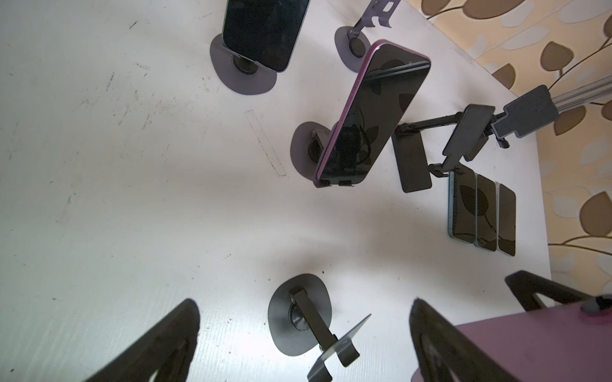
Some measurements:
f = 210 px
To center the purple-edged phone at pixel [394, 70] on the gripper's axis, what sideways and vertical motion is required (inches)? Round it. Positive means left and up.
[-3, 4]
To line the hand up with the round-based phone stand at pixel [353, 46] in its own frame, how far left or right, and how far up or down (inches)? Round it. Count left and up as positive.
[-3, 5]
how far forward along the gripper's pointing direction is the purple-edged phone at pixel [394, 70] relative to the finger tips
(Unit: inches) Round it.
6
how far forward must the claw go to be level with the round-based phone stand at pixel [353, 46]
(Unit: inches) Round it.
15
